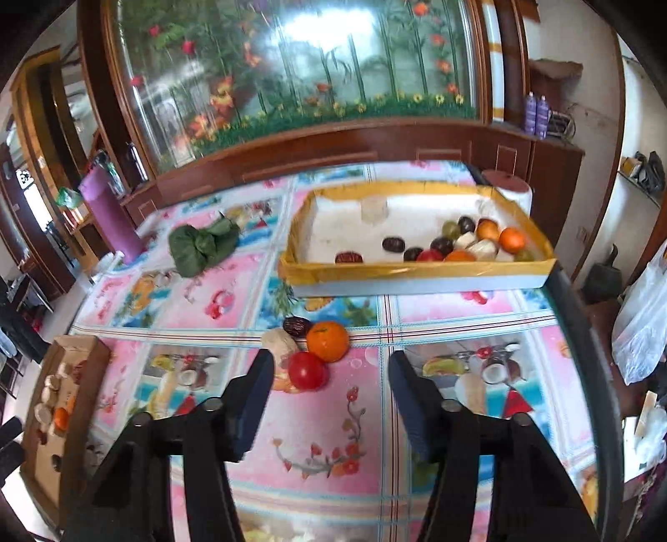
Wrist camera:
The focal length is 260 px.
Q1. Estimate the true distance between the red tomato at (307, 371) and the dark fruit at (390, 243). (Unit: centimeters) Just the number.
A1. 17.4

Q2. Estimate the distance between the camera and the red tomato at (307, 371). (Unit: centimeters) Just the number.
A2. 18.6

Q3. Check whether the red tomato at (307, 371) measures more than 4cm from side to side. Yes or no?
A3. no

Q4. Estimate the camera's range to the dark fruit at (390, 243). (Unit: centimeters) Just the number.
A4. 28.5

